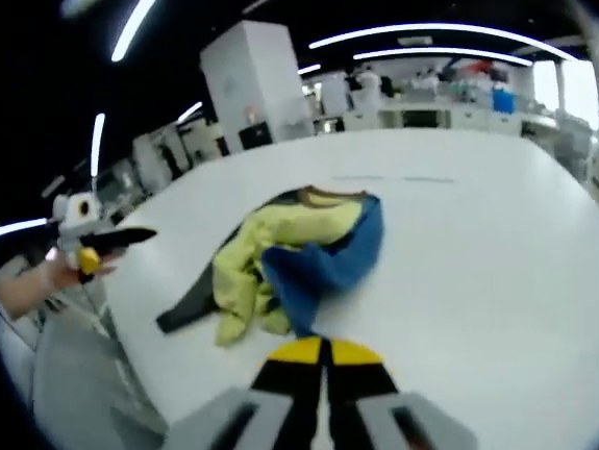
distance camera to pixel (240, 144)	3.05 m
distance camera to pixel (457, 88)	3.54 m
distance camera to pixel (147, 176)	4.58 m
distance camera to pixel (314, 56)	4.67 m
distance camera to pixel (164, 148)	4.81 m
